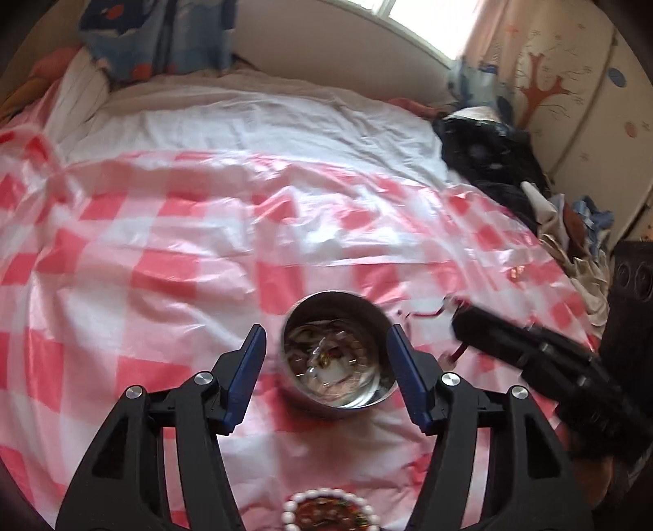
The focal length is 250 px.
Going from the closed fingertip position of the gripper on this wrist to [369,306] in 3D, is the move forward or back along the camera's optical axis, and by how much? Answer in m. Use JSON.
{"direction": "forward", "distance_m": 0.078}

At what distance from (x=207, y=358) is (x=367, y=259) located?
203mm

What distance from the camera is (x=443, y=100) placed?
3.376ft

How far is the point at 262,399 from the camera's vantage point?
166mm

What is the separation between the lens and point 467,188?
0.503m

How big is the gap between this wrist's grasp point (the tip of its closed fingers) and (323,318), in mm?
79

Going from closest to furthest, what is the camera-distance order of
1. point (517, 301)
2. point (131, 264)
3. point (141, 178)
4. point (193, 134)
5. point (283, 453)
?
1. point (283, 453)
2. point (131, 264)
3. point (141, 178)
4. point (517, 301)
5. point (193, 134)

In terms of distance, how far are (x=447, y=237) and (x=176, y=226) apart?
38.9 cm

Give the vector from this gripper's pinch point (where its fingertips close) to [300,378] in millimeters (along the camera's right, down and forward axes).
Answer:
(-18, 51, 47)

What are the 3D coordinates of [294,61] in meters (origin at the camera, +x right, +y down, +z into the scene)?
(-0.113, -0.760, 0.705)

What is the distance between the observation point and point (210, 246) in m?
0.222

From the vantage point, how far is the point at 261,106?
51.4cm

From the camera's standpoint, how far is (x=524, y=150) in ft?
1.874

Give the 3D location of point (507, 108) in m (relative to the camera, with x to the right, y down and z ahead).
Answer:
(0.940, -0.806, 0.836)

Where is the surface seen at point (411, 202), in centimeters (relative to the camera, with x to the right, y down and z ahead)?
(15.9, -11.4, 43.0)

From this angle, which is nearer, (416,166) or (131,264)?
(131,264)

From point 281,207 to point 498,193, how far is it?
630 mm

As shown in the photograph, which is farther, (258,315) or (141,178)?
(141,178)

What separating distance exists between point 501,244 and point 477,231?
6.2 centimetres

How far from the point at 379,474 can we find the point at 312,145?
0.553 m

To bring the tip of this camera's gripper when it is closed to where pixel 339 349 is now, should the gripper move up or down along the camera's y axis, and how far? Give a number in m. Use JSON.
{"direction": "down", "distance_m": 0.037}

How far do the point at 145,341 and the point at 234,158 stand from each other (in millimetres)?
273

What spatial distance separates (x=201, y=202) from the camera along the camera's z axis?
0.883 ft

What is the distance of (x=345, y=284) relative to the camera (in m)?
0.263

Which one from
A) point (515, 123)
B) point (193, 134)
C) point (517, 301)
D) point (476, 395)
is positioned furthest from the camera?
point (515, 123)

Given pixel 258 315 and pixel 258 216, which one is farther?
pixel 258 216

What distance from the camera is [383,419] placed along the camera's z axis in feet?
0.597
